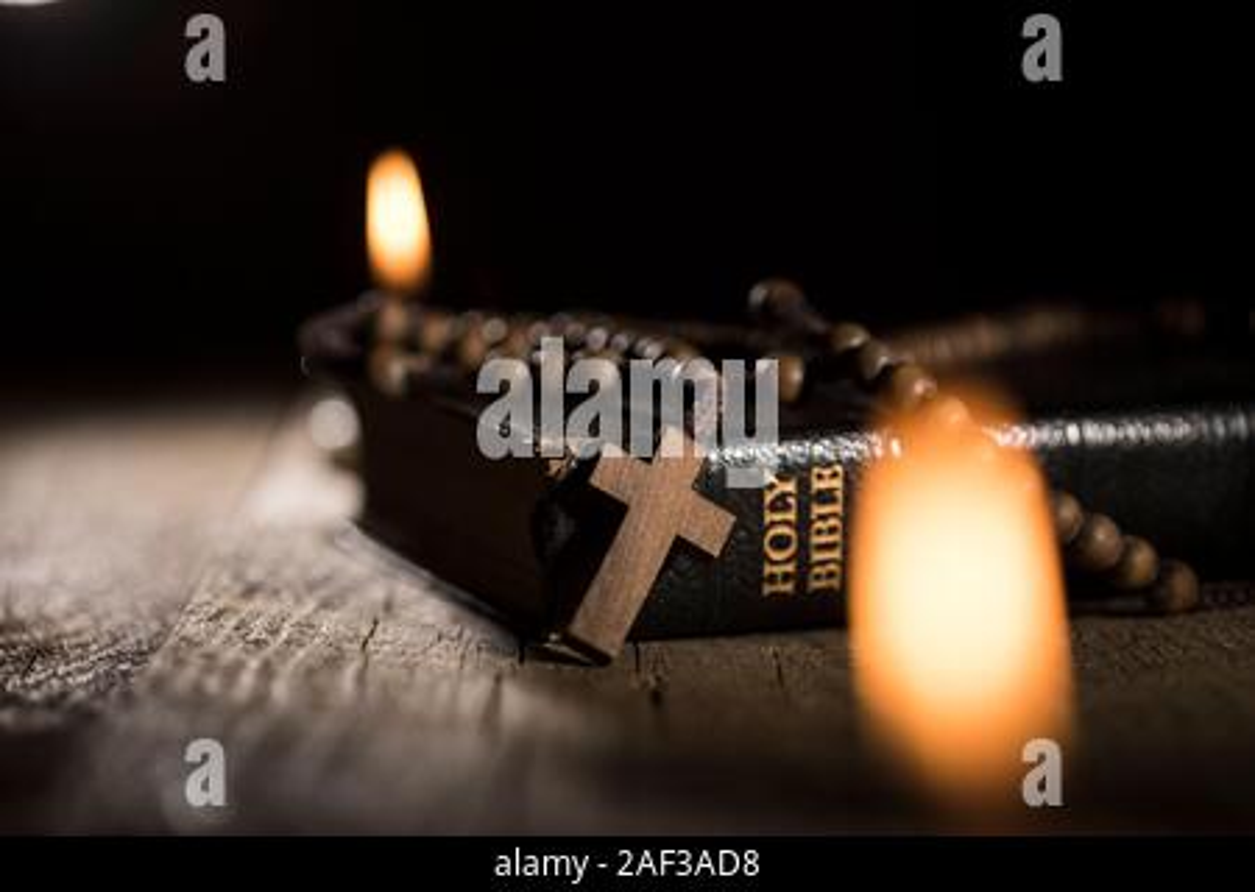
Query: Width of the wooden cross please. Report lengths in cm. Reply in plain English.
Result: The physical width of the wooden cross comes out to 2.6 cm.
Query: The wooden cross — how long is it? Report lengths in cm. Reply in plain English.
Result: Taking its longest dimension, the wooden cross measures about 4.2 cm.
